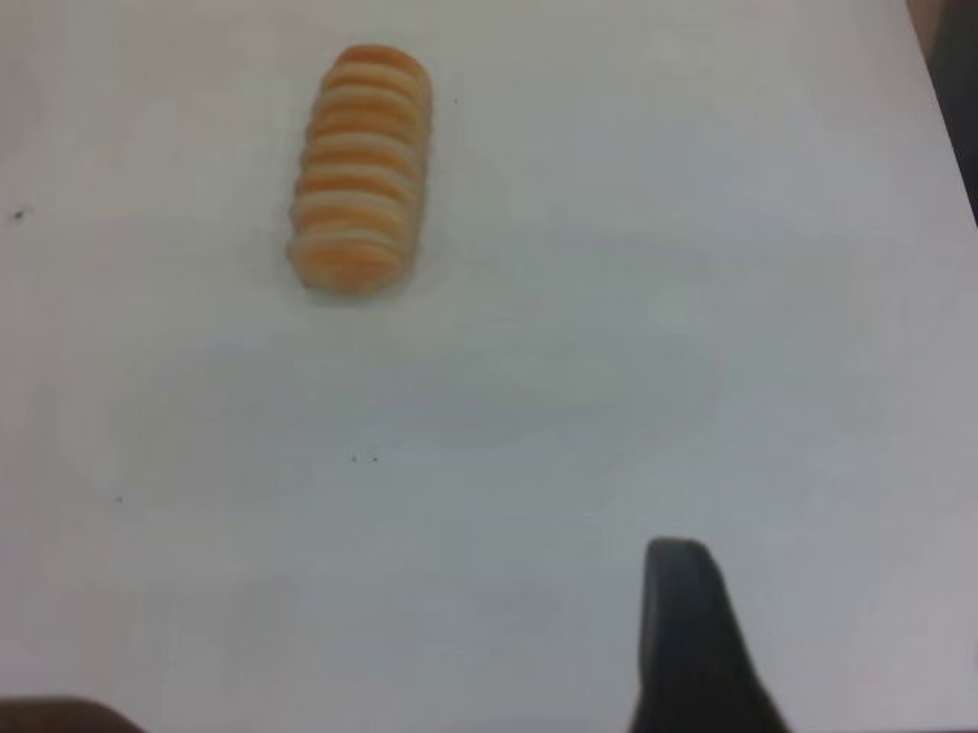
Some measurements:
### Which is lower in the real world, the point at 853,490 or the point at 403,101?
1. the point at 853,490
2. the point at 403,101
1

